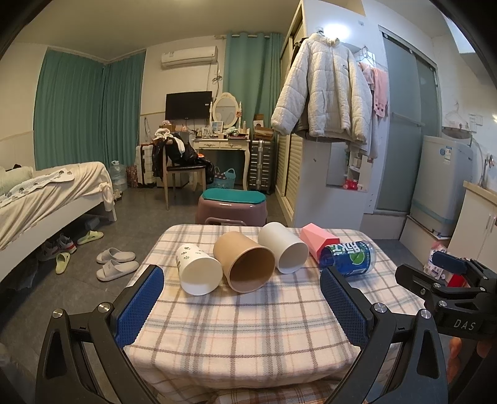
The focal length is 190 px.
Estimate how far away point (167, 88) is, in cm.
238.3
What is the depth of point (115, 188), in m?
2.34
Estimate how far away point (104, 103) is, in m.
2.46
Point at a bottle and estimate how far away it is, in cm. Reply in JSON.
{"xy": [353, 258], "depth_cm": 30.2}
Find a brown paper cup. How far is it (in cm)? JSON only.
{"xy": [247, 263], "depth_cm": 35.4}
